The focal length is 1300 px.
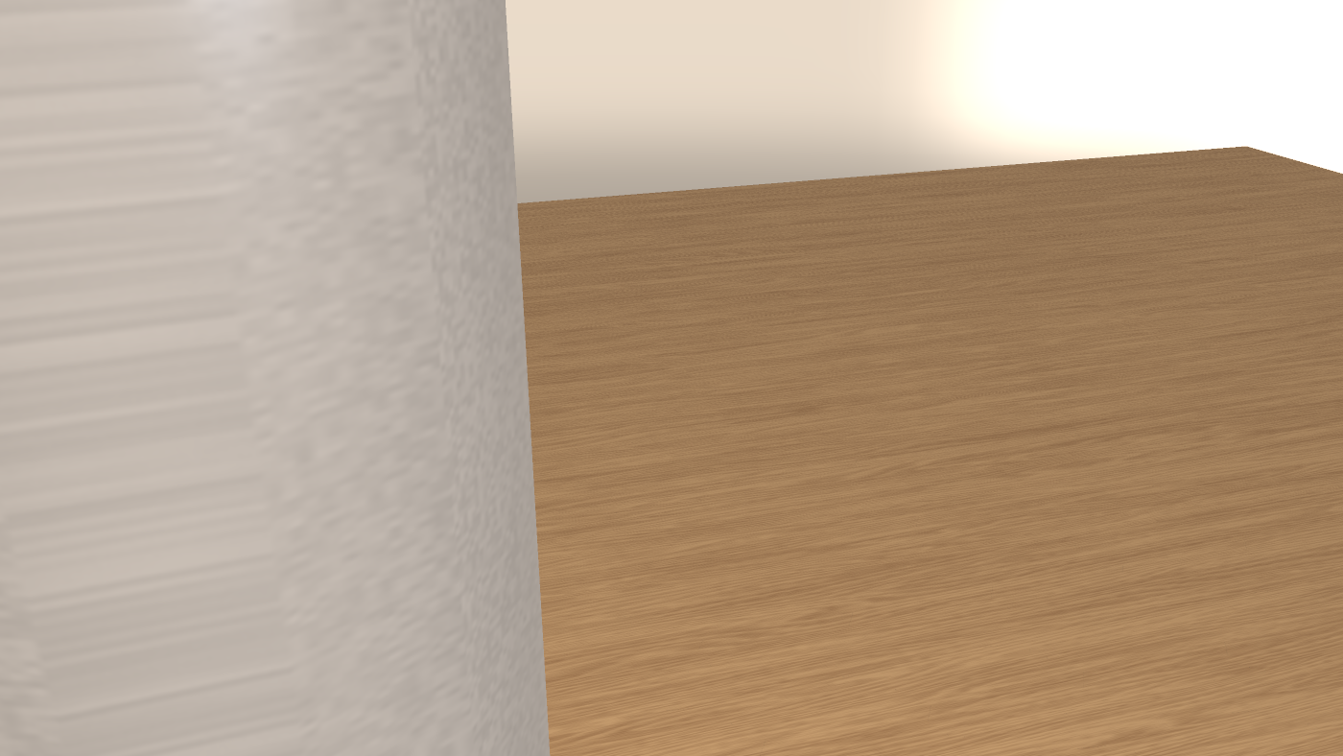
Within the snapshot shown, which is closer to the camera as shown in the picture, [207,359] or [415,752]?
[207,359]

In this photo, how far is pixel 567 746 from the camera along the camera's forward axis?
1865 mm

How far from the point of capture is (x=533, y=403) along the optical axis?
118.93 inches

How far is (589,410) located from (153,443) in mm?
2891

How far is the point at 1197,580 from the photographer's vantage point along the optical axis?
2293 millimetres

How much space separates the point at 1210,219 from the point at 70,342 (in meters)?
4.883

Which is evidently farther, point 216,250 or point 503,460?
point 503,460

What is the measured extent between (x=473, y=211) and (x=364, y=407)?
0.067 ft

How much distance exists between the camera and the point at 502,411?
0.416 ft

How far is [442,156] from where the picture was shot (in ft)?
0.358

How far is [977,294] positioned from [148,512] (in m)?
3.796

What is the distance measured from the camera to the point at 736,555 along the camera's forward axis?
7.777 ft

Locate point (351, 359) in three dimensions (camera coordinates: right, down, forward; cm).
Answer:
(-2.6, -0.2, 10.6)

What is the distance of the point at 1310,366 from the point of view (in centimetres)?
324.6

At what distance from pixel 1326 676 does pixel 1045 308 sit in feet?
5.767

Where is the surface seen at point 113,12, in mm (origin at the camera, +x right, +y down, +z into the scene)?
(-37, -24, 87)

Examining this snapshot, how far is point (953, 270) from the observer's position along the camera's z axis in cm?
398.8

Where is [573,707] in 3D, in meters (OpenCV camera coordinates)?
(-0.148, 0.495, 1.951)

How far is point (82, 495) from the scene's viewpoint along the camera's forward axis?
0.098m

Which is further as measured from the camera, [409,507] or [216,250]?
[409,507]
